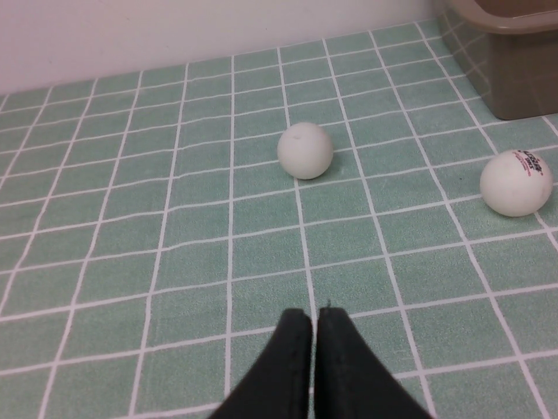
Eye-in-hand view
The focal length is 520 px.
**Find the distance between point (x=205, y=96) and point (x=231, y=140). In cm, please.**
8.9 centimetres

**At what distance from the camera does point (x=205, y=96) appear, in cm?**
50.5 centimetres

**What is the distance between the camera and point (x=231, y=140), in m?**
0.439 metres

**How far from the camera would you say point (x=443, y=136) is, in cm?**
39.4 centimetres

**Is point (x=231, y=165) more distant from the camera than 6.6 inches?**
yes

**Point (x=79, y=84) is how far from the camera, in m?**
0.570 metres

